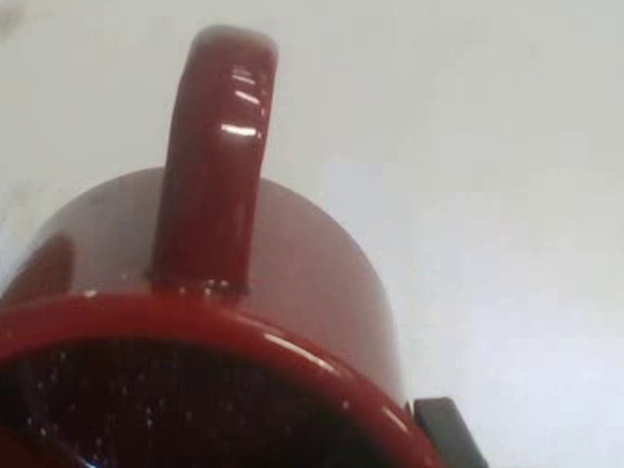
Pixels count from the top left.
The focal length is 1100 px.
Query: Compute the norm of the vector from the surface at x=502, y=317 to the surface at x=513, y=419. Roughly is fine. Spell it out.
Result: thirty-two millimetres
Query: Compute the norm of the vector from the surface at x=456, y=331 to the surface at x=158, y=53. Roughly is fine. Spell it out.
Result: one hundred twenty-nine millimetres
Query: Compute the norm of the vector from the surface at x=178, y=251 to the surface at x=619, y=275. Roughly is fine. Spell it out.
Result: two hundred fifty-three millimetres
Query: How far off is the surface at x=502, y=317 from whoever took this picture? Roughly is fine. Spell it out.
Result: three hundred fifty-two millimetres
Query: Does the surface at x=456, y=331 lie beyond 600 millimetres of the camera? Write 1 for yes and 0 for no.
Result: 0
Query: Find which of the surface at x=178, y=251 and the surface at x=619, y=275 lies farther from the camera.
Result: the surface at x=619, y=275
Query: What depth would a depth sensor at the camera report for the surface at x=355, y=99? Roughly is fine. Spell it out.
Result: three hundred sixty millimetres
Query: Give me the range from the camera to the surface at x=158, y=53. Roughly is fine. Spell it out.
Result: three hundred fifty-four millimetres
